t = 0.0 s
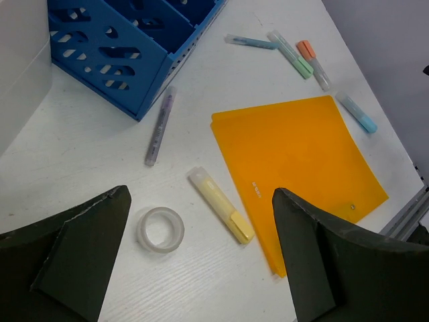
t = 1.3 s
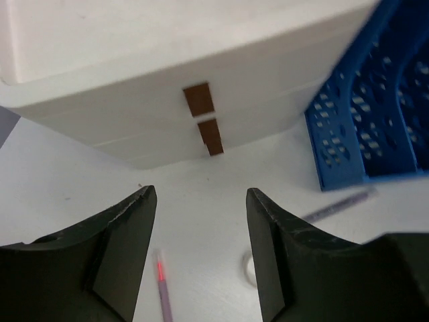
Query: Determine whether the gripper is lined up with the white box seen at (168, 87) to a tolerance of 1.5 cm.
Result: no
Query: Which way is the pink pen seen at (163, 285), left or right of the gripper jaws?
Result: left
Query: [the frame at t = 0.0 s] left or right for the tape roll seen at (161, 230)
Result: left
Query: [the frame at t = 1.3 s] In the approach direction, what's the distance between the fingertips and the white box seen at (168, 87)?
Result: 8.2 cm
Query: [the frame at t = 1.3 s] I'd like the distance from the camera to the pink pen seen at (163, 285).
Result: 37.0 cm
